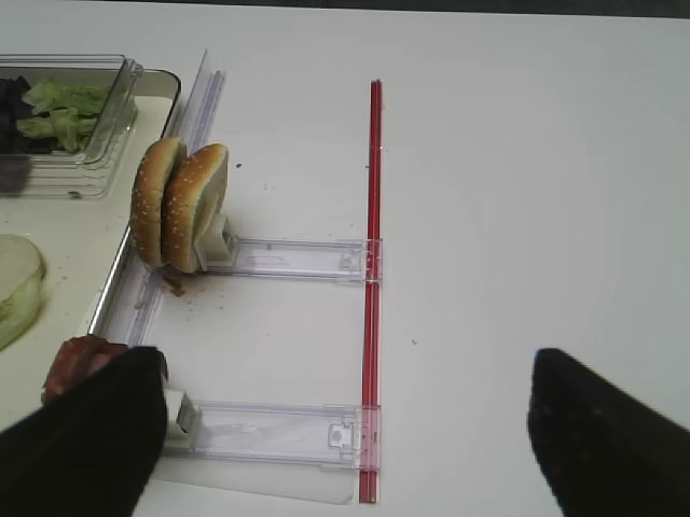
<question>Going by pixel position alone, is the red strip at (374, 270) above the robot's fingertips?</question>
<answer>yes</answer>
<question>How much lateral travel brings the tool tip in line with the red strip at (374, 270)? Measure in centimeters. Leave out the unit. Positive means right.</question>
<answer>2.2</answer>
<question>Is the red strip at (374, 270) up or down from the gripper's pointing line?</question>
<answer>down</answer>
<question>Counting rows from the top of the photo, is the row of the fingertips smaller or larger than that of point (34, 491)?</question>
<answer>smaller</answer>
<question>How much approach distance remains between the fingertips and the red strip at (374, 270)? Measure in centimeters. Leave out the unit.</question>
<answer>26.8</answer>
